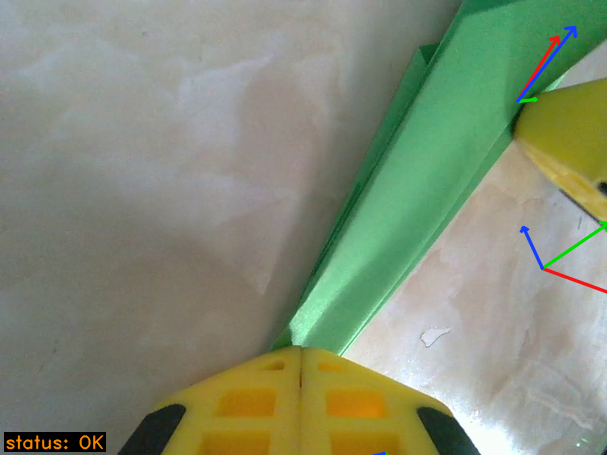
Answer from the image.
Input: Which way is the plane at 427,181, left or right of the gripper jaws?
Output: Right!
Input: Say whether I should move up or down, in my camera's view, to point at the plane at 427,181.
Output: The answer is up.
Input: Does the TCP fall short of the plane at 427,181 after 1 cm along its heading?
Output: Yes
